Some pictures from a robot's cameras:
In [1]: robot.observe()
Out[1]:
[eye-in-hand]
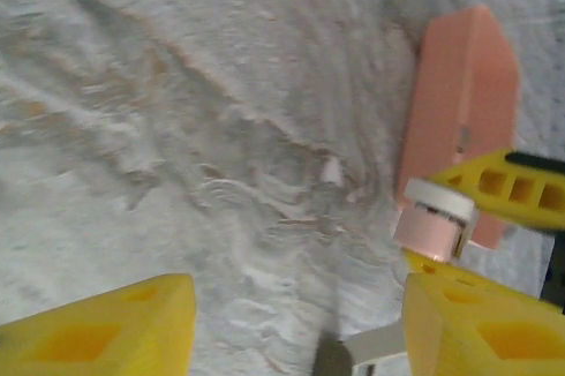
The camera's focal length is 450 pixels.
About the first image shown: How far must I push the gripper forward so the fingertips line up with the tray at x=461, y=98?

That'd be 23.2 cm.

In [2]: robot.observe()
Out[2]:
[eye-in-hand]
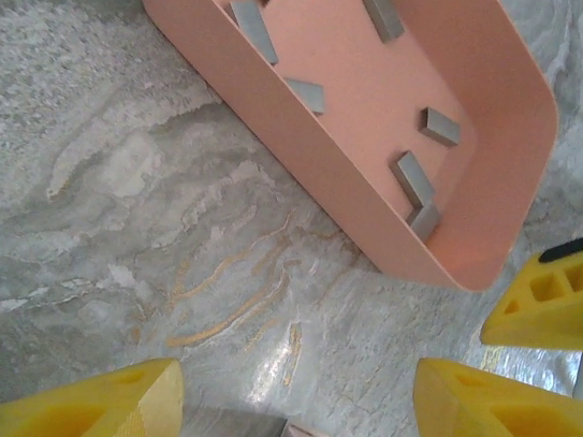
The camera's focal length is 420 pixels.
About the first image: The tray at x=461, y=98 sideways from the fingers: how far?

11.6 cm right, roughly.

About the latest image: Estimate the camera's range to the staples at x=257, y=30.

16.9 cm from the camera.

